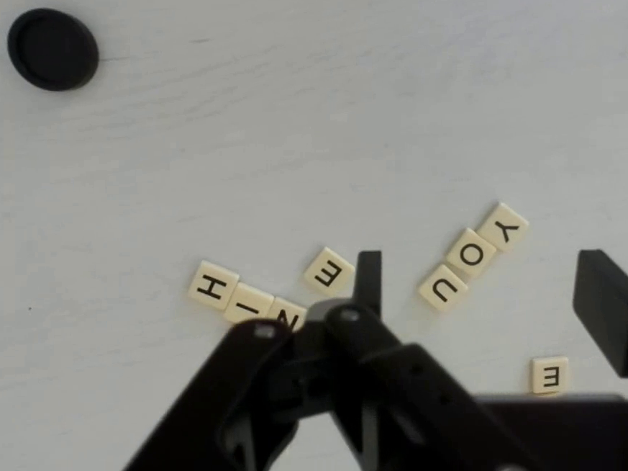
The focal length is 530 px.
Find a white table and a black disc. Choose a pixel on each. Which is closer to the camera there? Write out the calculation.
White table: pixel (384, 132), depth ≈ 23.6 cm
Black disc: pixel (53, 50), depth ≈ 21.2 cm
Depths: 21.2 < 23.6
Closer: black disc
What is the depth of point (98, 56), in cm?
21.8
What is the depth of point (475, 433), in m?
0.077
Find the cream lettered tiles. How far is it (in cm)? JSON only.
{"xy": [471, 253], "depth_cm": 25.2}
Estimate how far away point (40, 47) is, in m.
0.211
